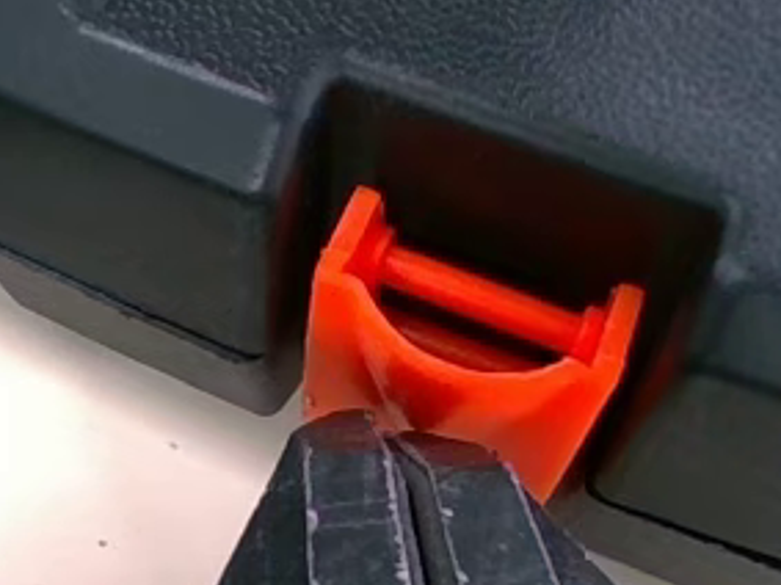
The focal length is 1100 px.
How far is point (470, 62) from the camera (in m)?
0.093
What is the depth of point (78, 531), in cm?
14.7
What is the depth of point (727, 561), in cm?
11.4
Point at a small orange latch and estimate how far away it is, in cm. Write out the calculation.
Location: (420, 343)
Edge pixels: (311, 291), (609, 401)
Apparent span = sqrt((609 - 311)^2 + (401 - 291)^2) = 318 px
True span ≈ 2.7 cm
Distance from the camera = focal length * true span / apparent span = 1100 * 2.7 / 318 = 9.3 cm
